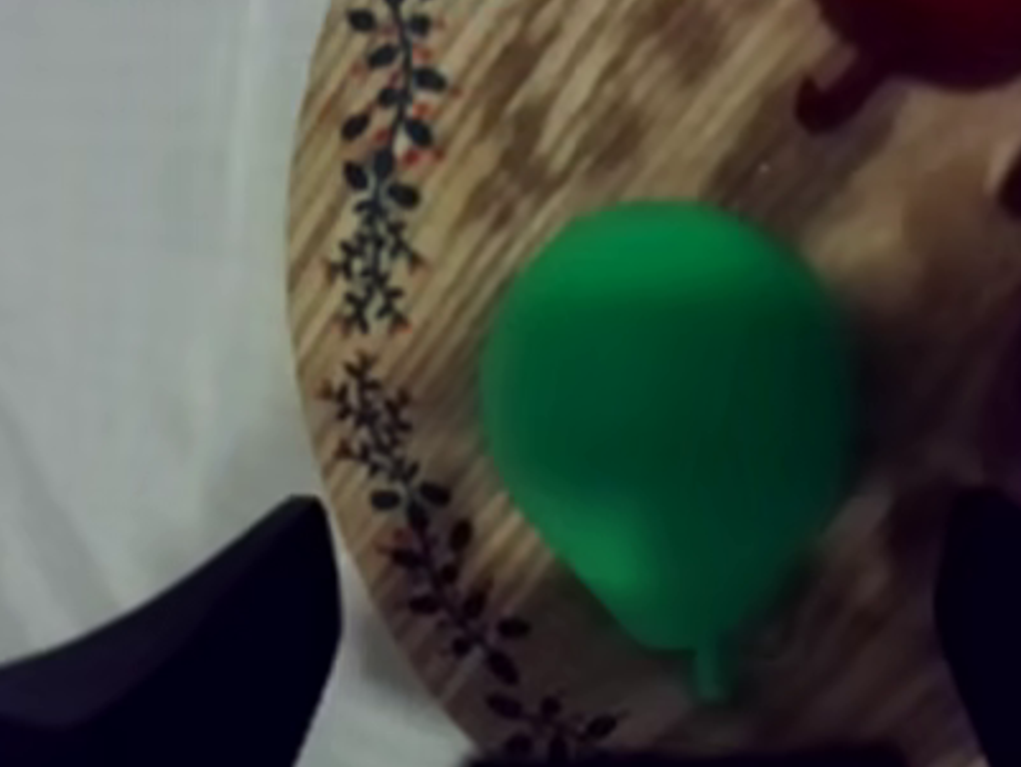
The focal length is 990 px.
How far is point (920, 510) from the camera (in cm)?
19.7
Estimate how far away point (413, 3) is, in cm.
20.9
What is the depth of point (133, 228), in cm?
25.3
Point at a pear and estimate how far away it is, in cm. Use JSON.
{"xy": [665, 419], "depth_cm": 15.4}
